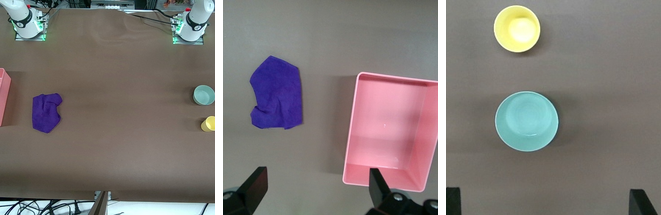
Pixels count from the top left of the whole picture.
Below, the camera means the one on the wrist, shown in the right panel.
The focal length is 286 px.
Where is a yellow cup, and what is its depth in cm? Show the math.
Pixel: (517, 29)
Endpoints: (516, 5), (516, 52)
Size in the image = 52 - 5 = 47 px
Physical size ≈ 8.5 cm
Distance = focal length * physical size / size in the image = 286 * 8.5 / 47 = 51.7 cm
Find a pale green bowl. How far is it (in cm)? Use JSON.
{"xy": [526, 121], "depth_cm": 59.2}
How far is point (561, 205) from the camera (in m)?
0.630
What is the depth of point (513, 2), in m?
0.544
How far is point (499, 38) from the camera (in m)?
0.502
